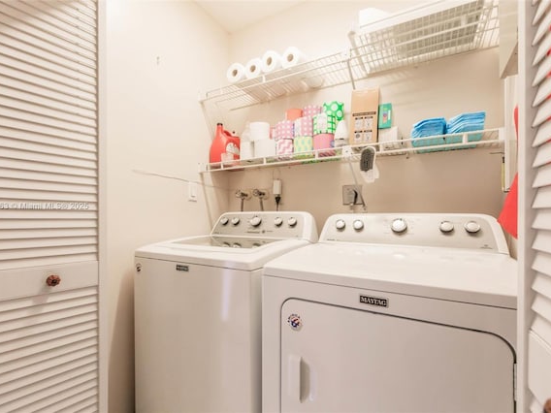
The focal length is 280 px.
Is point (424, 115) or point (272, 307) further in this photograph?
point (424, 115)

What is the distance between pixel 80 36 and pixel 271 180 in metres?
1.39

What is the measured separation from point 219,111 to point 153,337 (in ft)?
5.43

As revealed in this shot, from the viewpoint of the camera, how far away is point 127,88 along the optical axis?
1527mm

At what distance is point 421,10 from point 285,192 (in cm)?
129

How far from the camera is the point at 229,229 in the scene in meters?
1.87

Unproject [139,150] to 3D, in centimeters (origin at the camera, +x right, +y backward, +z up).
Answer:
(-79, -158, 32)

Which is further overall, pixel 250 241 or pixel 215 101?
pixel 215 101

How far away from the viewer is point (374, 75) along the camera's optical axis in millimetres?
1776

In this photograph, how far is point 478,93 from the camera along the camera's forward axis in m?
1.52

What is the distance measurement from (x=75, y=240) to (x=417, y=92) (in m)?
1.90

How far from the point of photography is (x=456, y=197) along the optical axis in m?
1.57

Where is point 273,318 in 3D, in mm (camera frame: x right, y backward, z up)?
(-9, -999, -407)

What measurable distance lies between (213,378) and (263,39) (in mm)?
2288

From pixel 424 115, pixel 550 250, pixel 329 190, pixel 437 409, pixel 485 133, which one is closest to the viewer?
pixel 550 250

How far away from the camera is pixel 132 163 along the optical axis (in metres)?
1.54

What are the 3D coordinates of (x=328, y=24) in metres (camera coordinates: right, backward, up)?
(0.37, -1.91, 1.26)

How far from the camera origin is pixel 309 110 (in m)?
1.83

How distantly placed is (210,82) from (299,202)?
115 cm

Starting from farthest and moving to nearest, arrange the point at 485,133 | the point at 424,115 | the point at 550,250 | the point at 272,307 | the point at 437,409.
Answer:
the point at 424,115 → the point at 485,133 → the point at 272,307 → the point at 437,409 → the point at 550,250

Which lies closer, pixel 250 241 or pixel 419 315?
pixel 419 315

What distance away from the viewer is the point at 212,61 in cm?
216

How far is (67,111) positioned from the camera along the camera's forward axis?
3.22ft
